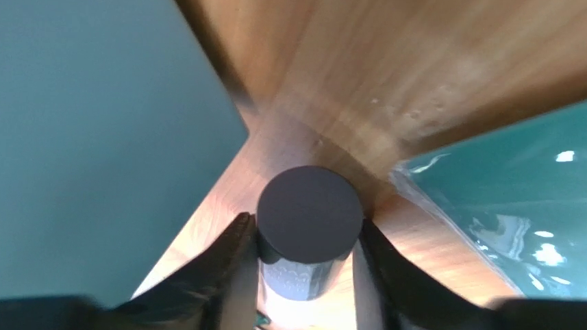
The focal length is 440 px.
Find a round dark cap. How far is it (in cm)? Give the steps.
Location: (309, 210)
Edges: (258, 202), (360, 227)
Size in the image = √((360 − 258)² + (227 − 202)²) = 105 px
True size ≈ 3.0 cm
Depth = focal length × true size ÷ size in the image = 440 × 3.0 ÷ 105 = 12.6 cm
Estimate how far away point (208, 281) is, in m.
0.088
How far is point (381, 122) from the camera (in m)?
0.102
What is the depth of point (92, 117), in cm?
8.4
